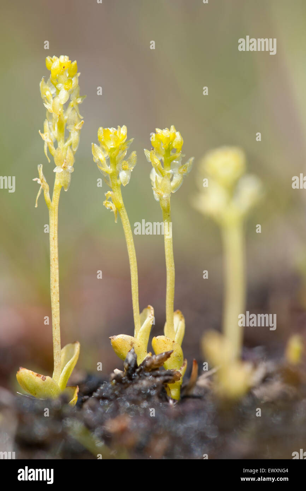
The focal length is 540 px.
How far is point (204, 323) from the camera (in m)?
0.135
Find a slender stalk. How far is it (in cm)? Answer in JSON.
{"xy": [55, 279], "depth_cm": 9.1}
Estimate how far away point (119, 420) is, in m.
0.084
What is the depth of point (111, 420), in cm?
8.5
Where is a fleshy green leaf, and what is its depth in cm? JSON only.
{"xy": [68, 362], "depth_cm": 8.9}
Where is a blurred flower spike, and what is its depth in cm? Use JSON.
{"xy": [230, 217], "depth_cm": 11.5}
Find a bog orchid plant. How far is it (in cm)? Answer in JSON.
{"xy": [63, 158], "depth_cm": 9.0}
